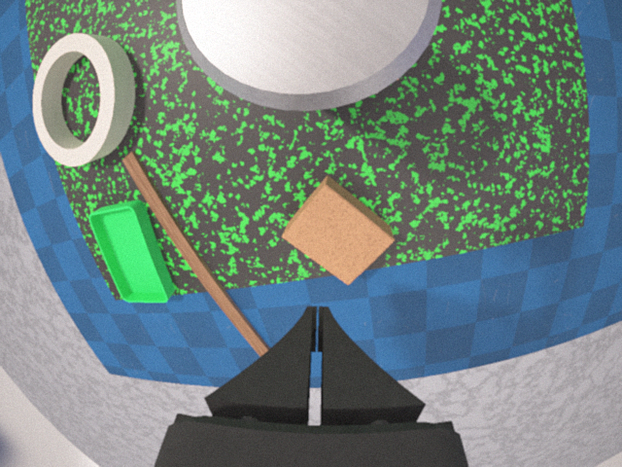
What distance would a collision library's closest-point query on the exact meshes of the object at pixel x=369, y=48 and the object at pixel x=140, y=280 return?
0.142 m.
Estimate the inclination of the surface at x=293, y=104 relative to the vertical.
44 deg.
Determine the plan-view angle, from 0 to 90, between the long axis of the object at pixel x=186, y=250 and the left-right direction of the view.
62 deg.
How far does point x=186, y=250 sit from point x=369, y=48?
0.208 m.
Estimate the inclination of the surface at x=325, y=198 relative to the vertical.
90 deg.
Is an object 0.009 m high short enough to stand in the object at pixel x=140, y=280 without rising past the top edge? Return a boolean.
True
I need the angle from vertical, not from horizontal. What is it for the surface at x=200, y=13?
90 deg.
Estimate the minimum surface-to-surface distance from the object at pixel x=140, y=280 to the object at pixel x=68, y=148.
0.041 m.
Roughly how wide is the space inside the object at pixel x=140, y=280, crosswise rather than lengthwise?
0.054 m.
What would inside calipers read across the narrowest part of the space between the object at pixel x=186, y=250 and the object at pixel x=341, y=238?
0.078 m.
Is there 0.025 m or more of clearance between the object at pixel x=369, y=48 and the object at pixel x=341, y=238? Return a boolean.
True
